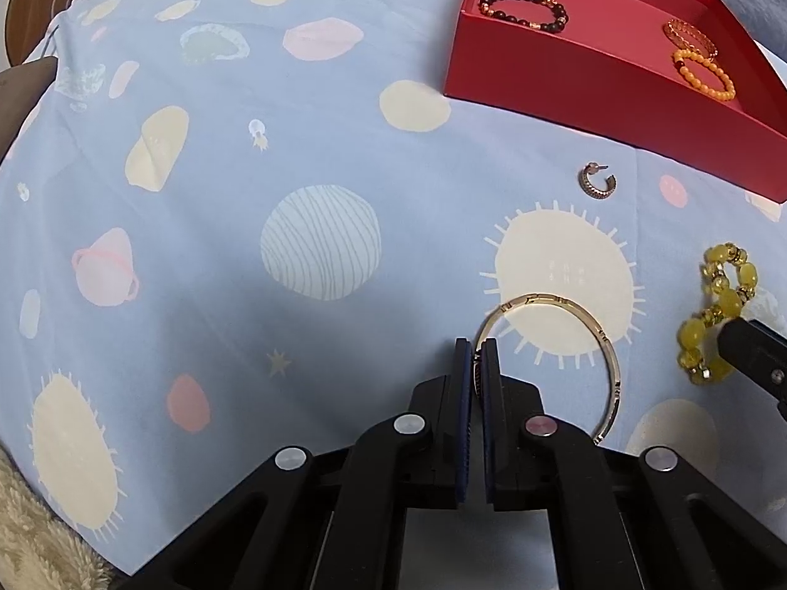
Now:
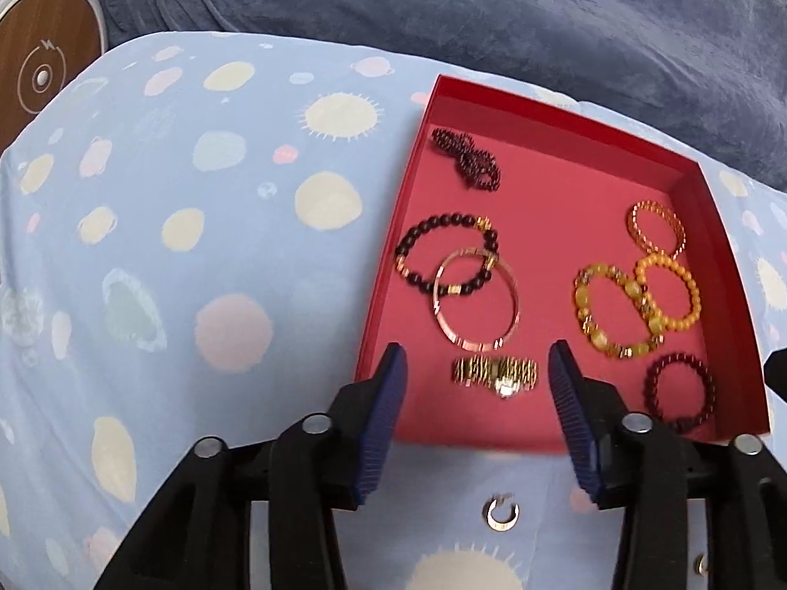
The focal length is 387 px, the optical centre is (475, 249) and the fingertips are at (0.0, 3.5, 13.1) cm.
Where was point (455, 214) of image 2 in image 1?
out of view
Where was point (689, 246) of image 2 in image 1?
[720, 55]
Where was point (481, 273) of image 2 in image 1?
[556, 22]
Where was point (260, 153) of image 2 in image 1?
out of view
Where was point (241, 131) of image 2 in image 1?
out of view
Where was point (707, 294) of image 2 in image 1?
[740, 83]
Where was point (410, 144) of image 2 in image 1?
out of view
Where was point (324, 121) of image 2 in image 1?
out of view
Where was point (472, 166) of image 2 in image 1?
out of view
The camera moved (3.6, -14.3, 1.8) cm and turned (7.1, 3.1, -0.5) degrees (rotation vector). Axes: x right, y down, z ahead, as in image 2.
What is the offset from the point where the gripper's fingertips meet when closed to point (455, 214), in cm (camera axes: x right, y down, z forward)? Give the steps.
Same point in image 1: out of view, so can't triangulate
Depth ≈ 25.1 cm
Right of the camera = (x − centre x) × depth ÷ focal length = (455 − 475) × 25.1 ÷ 387 = -1.3 cm
Down from the camera = (y − centre y) × depth ÷ focal length = (214 − 249) × 25.1 ÷ 387 = -2.3 cm
Offset = (right, down, depth) − fingertips = (-1.3, -2.3, 25.1) − (0.0, 3.5, 13.1) = (-1.3, -5.8, 12.0) cm
Between the fingers? no
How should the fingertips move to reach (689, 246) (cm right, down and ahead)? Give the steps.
Same point in image 1: (720, 55)
Lens distortion: too large to triangulate
Depth ≈ 29.6 cm
Right of the camera ≈ 18.4 cm
Down from the camera ≈ -0.2 cm
Offset = (right, down, depth) − fingertips = (18.4, -0.2, 29.6) − (0.0, 3.5, 13.1) = (18.4, -3.7, 16.5) cm
Between the fingers? no
